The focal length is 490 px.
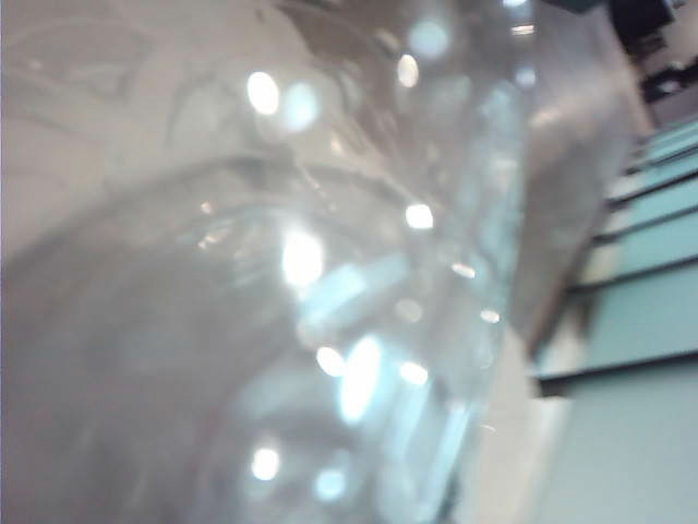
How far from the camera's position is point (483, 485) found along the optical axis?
0.334m

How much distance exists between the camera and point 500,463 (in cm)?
35.8

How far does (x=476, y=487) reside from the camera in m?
0.328
